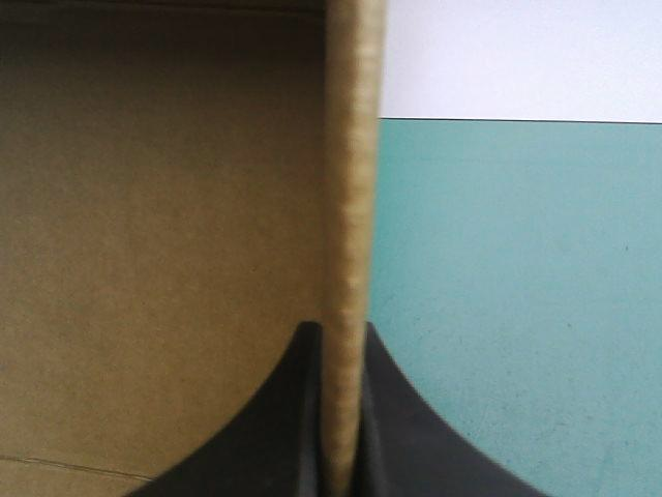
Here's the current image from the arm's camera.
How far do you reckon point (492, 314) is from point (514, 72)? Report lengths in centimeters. 25.6 cm
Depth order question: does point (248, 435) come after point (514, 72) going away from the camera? No
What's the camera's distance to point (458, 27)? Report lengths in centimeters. 52.0 cm
